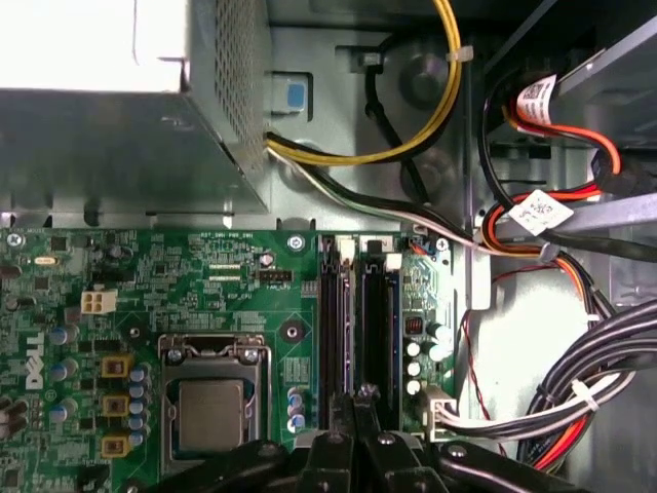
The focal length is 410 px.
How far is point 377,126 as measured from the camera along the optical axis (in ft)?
0.703

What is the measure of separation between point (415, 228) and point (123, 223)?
0.476ft

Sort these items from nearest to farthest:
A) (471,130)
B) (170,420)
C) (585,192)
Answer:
(585,192) < (170,420) < (471,130)

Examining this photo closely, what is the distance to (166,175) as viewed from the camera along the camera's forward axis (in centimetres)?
11.5

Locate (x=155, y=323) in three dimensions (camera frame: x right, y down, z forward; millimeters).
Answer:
(-82, 34, 195)

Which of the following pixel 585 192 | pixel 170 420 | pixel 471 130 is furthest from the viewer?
pixel 471 130

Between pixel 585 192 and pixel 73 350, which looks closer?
pixel 585 192

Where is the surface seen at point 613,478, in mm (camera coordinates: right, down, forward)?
(161, 127, 226)

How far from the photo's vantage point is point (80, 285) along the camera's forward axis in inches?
7.59

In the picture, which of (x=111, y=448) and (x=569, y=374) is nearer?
(x=569, y=374)

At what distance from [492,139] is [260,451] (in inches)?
7.10

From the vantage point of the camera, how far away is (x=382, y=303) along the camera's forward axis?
187 millimetres

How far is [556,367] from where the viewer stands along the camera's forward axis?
16.2cm

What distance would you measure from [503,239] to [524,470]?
0.114 meters

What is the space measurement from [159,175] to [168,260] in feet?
0.293

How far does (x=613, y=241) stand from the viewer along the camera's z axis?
0.141m

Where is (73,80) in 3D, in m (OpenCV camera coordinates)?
(-0.036, -0.024, 0.057)

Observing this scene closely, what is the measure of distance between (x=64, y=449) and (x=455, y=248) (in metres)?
0.215

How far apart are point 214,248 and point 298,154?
61 millimetres

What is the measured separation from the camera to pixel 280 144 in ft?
0.607

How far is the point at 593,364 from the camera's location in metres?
0.153

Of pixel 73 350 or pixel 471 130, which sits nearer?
pixel 73 350

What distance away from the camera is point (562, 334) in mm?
223
